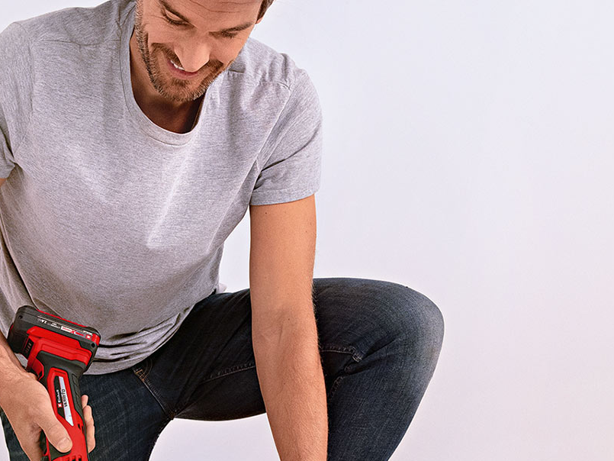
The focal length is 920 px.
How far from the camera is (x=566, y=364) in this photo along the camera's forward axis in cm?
207

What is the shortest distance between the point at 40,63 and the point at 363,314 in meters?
0.62

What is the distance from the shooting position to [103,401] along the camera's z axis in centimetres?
151

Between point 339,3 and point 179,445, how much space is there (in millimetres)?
1013

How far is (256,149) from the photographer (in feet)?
4.67

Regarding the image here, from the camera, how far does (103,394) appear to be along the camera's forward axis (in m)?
1.52

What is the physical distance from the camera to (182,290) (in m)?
1.55

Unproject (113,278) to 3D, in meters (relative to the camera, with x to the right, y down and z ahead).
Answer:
(-0.31, 0.08, 1.45)

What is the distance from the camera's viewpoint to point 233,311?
155cm

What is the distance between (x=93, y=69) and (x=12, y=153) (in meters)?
0.18

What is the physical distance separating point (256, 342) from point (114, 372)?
287 millimetres

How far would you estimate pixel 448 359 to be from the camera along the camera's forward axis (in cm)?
205

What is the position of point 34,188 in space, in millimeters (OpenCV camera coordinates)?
(-420, -65, 1387)

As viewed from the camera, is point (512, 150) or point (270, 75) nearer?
point (270, 75)

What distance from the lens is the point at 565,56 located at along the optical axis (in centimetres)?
204

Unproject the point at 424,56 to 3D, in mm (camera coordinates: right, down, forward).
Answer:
(238, -363, 2003)

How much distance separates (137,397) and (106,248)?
0.94 feet

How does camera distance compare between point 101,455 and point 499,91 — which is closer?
point 101,455

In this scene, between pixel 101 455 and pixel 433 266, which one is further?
pixel 433 266

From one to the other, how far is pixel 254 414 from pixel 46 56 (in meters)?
0.67

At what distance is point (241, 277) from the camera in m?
2.01
